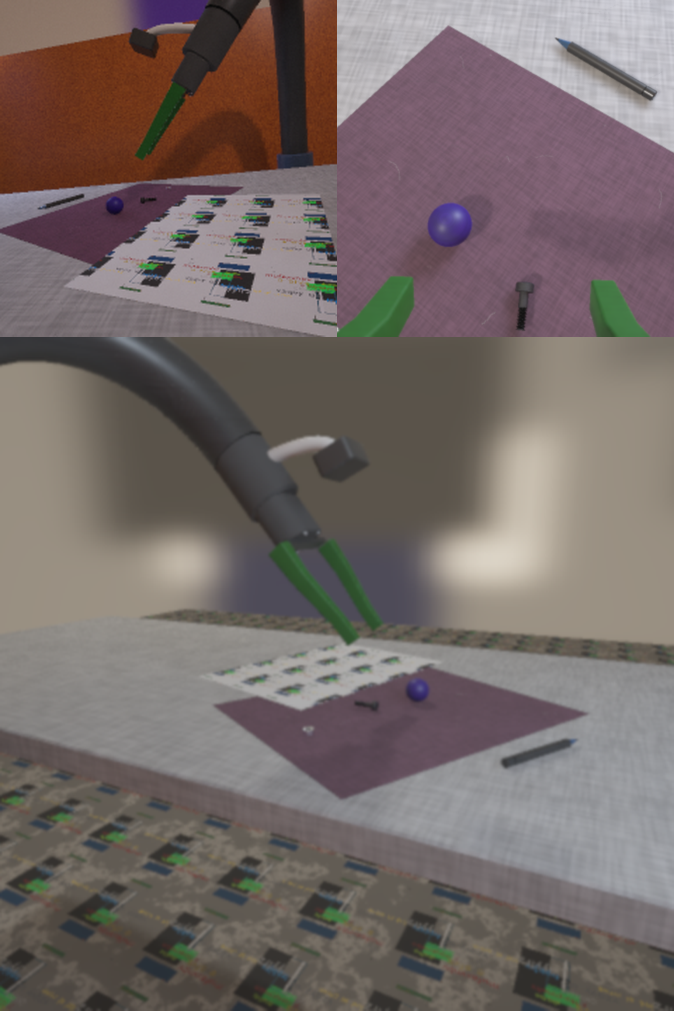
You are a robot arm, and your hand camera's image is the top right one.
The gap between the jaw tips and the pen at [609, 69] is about 209 mm.
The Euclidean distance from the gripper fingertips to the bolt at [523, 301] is 76 mm.
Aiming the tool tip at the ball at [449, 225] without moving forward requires 37 mm to the left and 1 mm up.
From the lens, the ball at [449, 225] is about 227 mm away.
